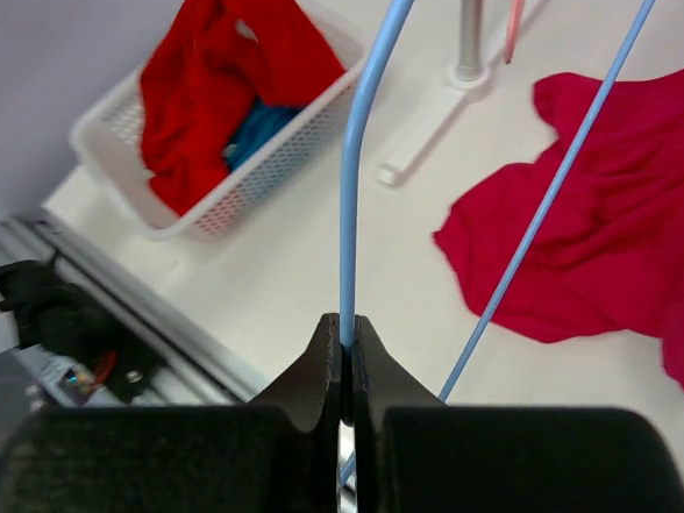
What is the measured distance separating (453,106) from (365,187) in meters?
0.150

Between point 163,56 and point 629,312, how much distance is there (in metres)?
0.580

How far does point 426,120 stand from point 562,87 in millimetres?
165

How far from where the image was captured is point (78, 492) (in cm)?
3.0

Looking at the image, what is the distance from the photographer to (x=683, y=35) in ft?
1.820

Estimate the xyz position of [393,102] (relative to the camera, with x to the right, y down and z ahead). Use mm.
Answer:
(71, -208, 622)

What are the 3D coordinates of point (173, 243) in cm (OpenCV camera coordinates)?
(-22.6, -1.7, 61.7)

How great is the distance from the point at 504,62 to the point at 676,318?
0.425 m

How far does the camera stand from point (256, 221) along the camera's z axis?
59.7 centimetres

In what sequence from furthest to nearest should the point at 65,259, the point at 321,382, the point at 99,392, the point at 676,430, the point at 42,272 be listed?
the point at 65,259 → the point at 99,392 → the point at 42,272 → the point at 676,430 → the point at 321,382

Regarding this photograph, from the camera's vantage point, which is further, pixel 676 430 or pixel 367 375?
pixel 676 430

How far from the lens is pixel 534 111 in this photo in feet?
1.846

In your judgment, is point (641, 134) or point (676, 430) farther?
point (641, 134)

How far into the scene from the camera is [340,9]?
727 mm

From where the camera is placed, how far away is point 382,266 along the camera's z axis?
0.526m

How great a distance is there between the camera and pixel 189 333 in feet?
1.820

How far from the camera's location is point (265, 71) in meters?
0.520
